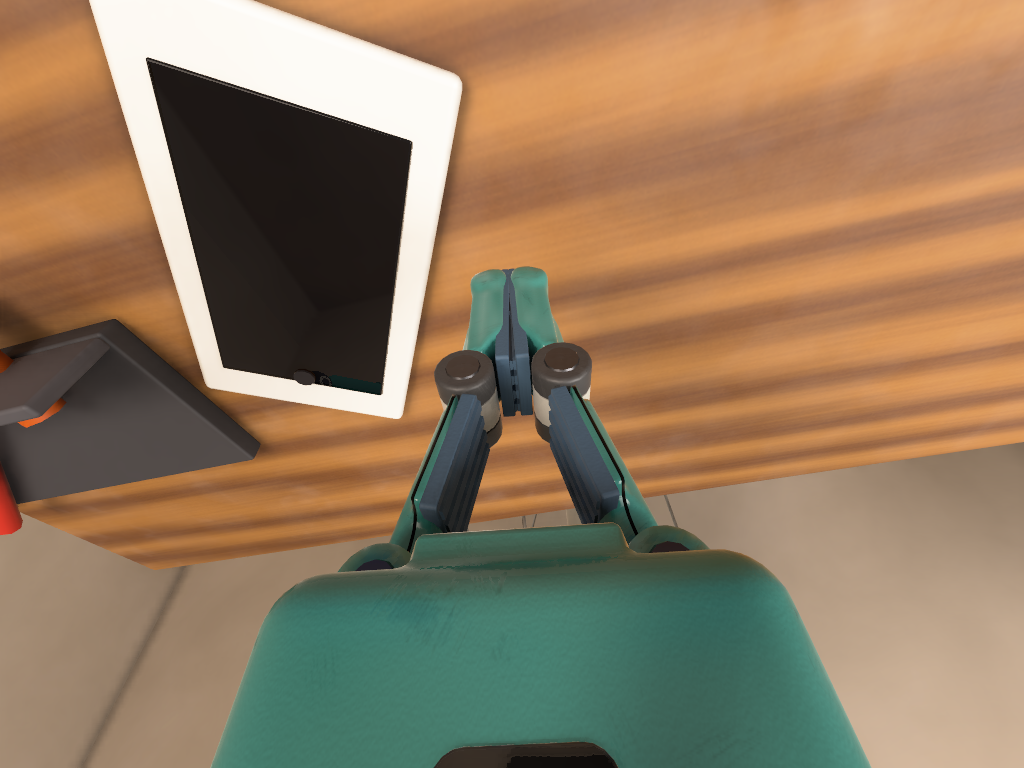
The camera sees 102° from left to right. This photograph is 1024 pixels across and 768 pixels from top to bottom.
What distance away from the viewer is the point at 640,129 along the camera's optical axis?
0.169 metres

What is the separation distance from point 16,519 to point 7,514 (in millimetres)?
16

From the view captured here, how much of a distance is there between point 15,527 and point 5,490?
63 millimetres

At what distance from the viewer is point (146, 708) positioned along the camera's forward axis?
1.162m

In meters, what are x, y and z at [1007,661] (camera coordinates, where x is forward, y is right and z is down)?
(0.809, 0.969, 0.543)

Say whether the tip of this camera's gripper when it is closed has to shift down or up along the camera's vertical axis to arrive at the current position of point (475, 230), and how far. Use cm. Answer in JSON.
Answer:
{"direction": "up", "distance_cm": 5.3}

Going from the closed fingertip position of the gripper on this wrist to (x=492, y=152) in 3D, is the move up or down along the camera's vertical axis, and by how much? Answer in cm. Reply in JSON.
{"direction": "up", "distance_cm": 7.7}

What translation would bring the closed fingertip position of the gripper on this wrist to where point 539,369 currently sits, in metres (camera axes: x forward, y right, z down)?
(-0.035, 0.007, 0.016)

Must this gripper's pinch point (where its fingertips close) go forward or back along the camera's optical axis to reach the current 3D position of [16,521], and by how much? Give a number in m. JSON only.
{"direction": "forward", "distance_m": 0.198}

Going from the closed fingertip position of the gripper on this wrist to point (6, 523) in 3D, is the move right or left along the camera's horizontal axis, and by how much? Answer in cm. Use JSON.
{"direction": "left", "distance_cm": 39.7}

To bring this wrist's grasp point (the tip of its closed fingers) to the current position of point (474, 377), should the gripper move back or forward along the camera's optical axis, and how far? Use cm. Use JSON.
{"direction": "back", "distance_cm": 3.6}

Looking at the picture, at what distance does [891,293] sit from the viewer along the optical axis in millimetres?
229

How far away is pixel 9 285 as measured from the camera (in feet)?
0.691

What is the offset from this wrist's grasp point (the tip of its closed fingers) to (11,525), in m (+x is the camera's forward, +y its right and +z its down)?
(0.196, -0.401, 0.133)

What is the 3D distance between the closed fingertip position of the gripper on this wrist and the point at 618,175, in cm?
9.7

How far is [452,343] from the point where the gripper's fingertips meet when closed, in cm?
11.6

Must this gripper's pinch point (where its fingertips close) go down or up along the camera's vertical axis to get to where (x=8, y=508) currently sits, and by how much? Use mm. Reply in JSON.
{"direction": "down", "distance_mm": 115}

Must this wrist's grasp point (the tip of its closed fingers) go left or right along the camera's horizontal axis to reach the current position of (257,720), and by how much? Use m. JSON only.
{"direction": "left", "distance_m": 0.028}

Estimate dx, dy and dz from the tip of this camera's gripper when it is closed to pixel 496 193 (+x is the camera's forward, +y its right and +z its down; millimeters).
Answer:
(50, -7, -65)
